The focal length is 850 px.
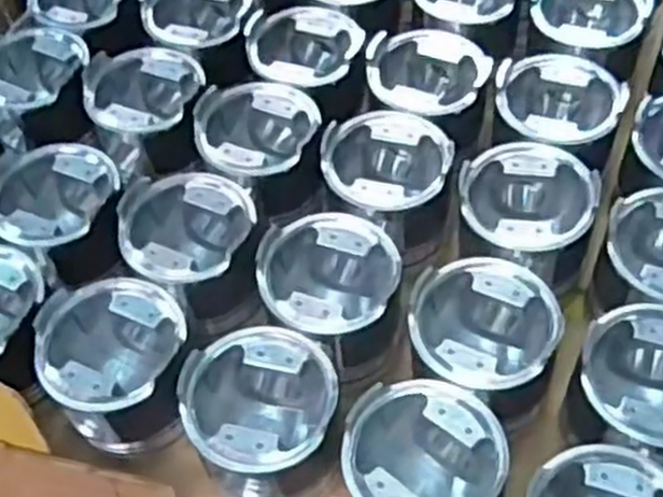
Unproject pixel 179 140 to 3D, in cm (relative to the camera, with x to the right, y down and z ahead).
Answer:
(-12.7, -9.0, 71.0)

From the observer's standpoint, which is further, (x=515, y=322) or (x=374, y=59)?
(x=374, y=59)

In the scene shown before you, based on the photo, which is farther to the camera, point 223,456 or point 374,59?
point 374,59

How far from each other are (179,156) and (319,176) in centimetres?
13.6

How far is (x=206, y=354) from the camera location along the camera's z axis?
55.2 cm

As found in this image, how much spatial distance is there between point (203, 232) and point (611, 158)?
0.339 meters

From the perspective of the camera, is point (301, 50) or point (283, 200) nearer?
point (283, 200)

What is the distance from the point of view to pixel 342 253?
638 millimetres

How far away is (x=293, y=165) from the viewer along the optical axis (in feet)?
2.148

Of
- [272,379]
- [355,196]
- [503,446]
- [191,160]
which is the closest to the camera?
[503,446]

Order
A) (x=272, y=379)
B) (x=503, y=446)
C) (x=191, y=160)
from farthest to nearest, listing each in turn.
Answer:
(x=191, y=160)
(x=272, y=379)
(x=503, y=446)

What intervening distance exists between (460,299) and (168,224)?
234 millimetres

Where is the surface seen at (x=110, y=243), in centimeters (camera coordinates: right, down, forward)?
(-16.4, -0.4, 63.5)

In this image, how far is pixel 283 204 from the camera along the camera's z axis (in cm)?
66.2

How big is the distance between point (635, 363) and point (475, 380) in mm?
122

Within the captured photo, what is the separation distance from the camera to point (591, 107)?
69.8 cm

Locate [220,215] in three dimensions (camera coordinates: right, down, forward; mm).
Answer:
(-84, -25, 644)

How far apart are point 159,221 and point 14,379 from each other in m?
0.160

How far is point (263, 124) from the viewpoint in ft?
2.360

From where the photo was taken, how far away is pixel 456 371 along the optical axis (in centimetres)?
54.3

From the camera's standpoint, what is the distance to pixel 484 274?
58.0cm

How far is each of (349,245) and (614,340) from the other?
194 millimetres

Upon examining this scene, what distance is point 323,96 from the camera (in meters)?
0.722
